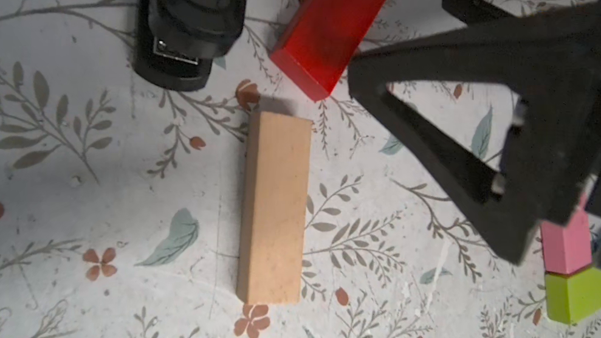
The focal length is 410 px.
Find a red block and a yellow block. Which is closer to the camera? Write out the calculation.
Red block: at (334, 18), depth ≈ 17.8 cm
Yellow block: at (581, 292), depth ≈ 26.7 cm
Compare the depths: 17.8 < 26.7
Closer to the camera: red block
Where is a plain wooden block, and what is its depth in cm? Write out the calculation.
Pixel: (273, 183)
Endpoints: (243, 206), (305, 211)
Apparent span = √((305 − 243)² + (211 − 206)²) = 62 px
True span ≈ 2.7 cm
Depth = focal length × true span ÷ apparent span = 410 × 2.7 ÷ 62 = 17.9 cm
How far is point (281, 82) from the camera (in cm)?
18.5
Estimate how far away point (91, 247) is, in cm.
15.2
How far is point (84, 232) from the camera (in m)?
0.15
